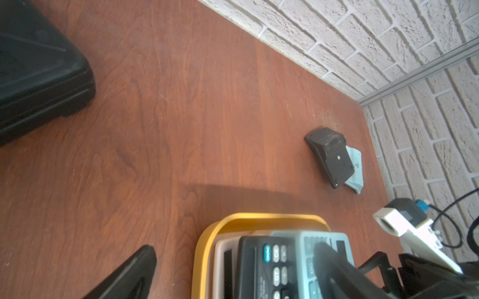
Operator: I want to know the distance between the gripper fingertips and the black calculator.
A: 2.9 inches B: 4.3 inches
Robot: B
